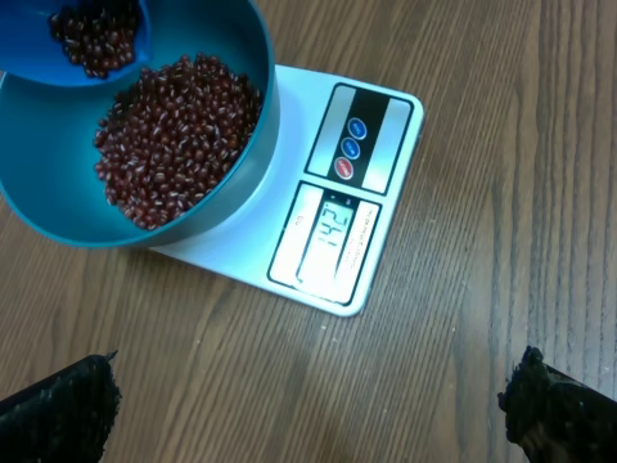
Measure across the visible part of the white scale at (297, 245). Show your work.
Physical size: about 15.1 cm
Edge pixels: (256, 285), (330, 74)
Size in pixels = sqrt((330 - 256)^2 + (285 - 74)^2) = 224 px
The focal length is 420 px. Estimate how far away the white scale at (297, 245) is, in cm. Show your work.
Depth = focal length * physical size / size in pixels = 420 * 15.1 / 224 = 28.3 cm
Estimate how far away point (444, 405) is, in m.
0.243
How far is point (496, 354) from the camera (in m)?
0.244
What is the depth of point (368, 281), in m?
0.256
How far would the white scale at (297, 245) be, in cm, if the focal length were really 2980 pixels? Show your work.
Depth = focal length * physical size / size in pixels = 2980 * 15.1 / 224 = 200.9 cm
